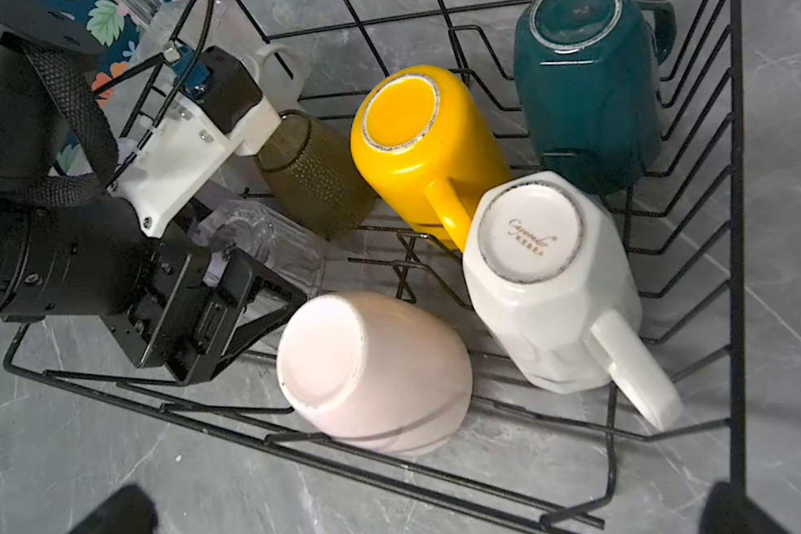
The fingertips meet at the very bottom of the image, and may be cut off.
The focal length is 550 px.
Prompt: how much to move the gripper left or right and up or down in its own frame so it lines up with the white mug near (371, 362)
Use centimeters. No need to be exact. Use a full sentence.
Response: To center the white mug near (371, 362) on the tool axis, the gripper moves 2 cm to the left and 9 cm down.

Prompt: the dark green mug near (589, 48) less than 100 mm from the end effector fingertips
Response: Nope

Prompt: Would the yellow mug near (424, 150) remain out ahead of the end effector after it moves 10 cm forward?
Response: Yep

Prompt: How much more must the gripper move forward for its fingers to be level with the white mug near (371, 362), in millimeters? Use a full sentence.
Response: The approach-axis offset between the TCP and the white mug near (371, 362) is 137 mm.

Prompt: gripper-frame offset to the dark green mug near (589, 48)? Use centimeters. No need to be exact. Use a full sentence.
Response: The TCP reaches the dark green mug near (589, 48) after a tool-frame translation of 8 cm to the right, 3 cm up and 21 cm forward.

